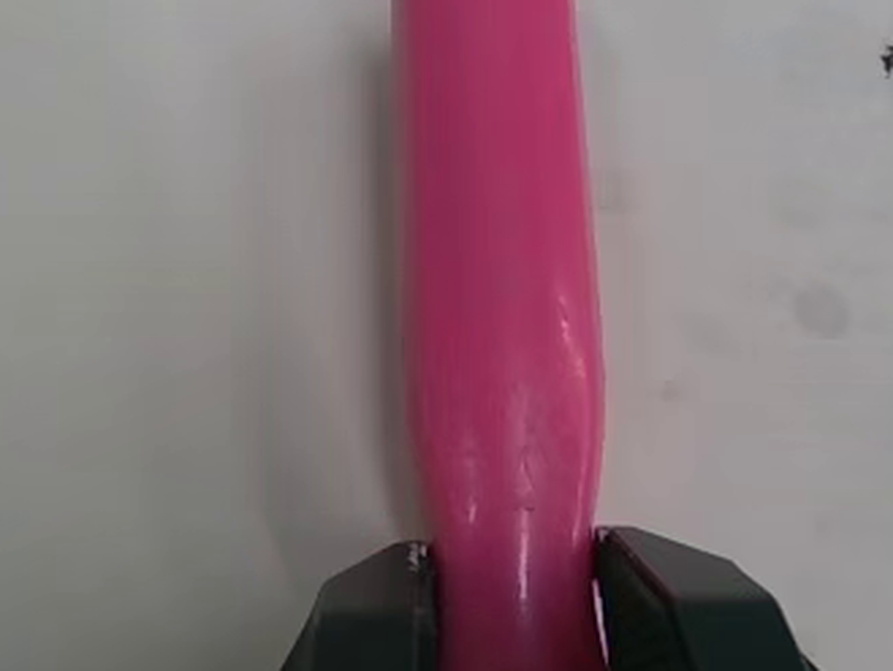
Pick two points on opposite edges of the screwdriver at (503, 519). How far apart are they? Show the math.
True size ≈ 1.5 cm
Edge pixels: (431, 524), (594, 513)
Size in the image = √((594 - 431)² + (524 - 513)²) = 163 px
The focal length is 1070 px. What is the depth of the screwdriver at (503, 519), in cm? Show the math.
Distance = focal length · true size / size in the image = 1070 · 1.5 / 163 = 9.8 cm
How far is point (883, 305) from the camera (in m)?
0.127
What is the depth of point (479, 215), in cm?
10.1
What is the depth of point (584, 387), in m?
0.099
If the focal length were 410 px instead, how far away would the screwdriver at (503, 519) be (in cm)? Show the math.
Distance = focal length · true size / size in the image = 410 · 1.5 / 163 = 3.8 cm
